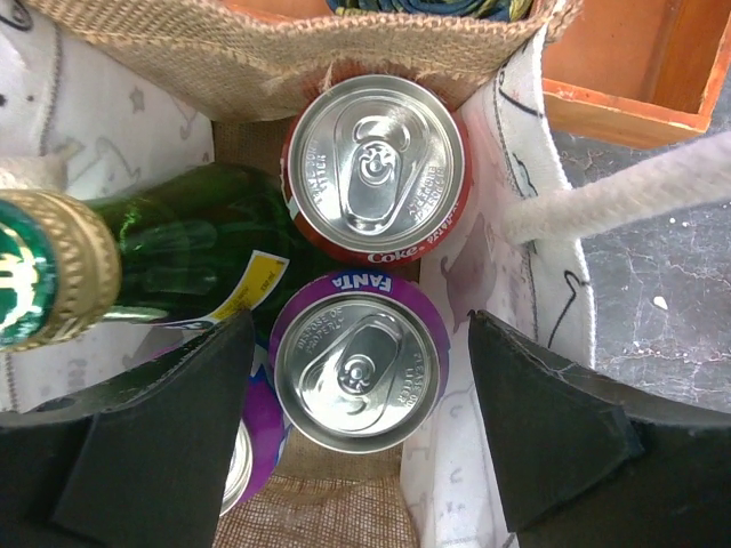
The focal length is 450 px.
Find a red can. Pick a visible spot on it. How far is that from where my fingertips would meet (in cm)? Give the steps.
Where the fingertips would meet: at (359, 325), depth ≈ 14.9 cm
Red can: at (377, 182), depth ≈ 13.3 cm
Ahead = object depth − fingertip depth = 13.3 − 14.9 = -1.6 cm
Right of the fingertips ≈ 0.5 cm
Down from the fingertips ≈ -4.5 cm
Total distance = √(ahead² + right² + down²) = √((-1.6)² + 0.5² + (-4.5)²) = 4.8 cm
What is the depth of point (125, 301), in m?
0.10
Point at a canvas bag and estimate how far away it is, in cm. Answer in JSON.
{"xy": [323, 499], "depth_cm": 22.2}
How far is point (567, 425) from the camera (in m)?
0.08
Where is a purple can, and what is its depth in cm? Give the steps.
Position in the image: (359, 343)
Edge pixels: (359, 270), (359, 452)
Span in the image = 452 − 270 = 182 px
Real span ≈ 6.0 cm
Distance from the camera = focal length × real span / span in the image = 450 × 6.0 / 182 = 14.8 cm
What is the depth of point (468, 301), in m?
0.18
